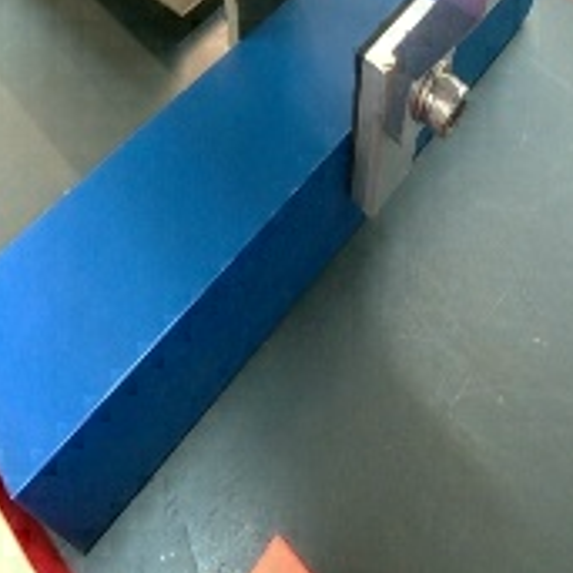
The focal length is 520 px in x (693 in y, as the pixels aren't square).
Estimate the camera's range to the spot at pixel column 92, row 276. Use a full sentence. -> The picture puts the spot at pixel column 92, row 276 at a depth of 4.2 in.
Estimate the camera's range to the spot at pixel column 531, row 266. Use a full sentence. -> The picture puts the spot at pixel column 531, row 266 at a depth of 6.1 in.
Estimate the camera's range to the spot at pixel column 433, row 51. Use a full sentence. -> The picture puts the spot at pixel column 433, row 51 at a depth of 4.1 in.
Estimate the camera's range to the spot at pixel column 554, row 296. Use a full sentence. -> The picture puts the spot at pixel column 554, row 296 at a depth of 6.0 in.
